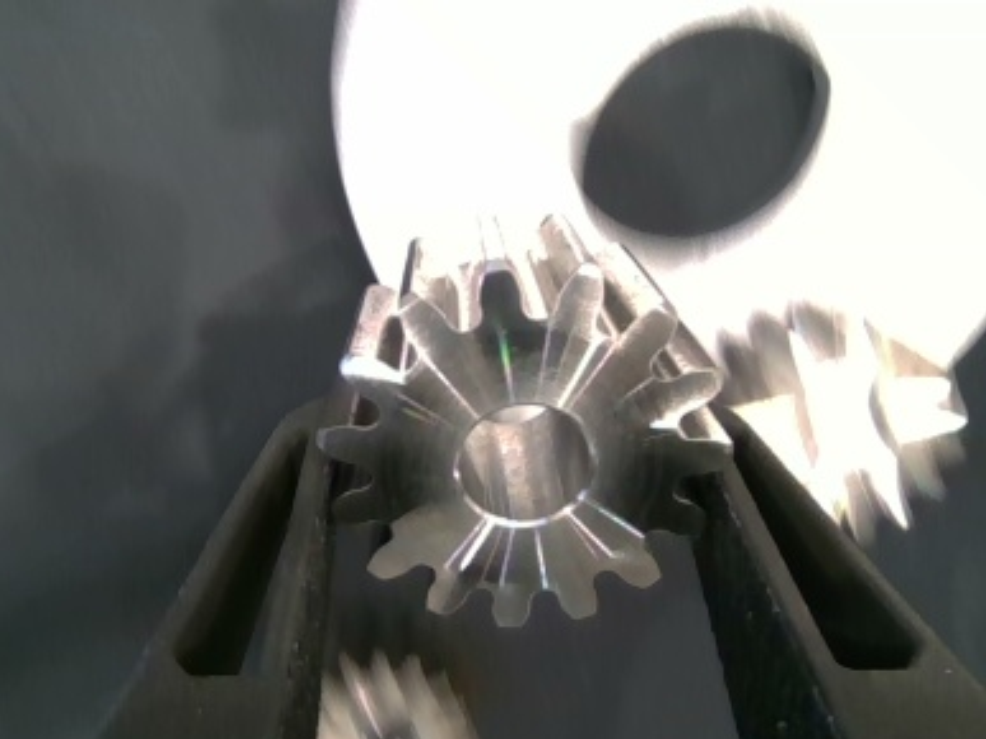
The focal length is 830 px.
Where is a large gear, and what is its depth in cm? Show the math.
Position in the image: (533, 373)
Opposite edges: (325, 449), (711, 396)
Apparent size = √((711 − 325)² + (449 − 396)²) = 390 px
Actual size ≈ 4.6 cm
Depth = focal length × actual size ÷ apparent size = 830 × 4.6 ÷ 390 = 9.8 cm
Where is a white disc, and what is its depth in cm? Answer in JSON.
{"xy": [895, 238], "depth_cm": 16.7}
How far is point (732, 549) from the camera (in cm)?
9.4
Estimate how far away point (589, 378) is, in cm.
9.6
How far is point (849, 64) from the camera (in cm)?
15.3
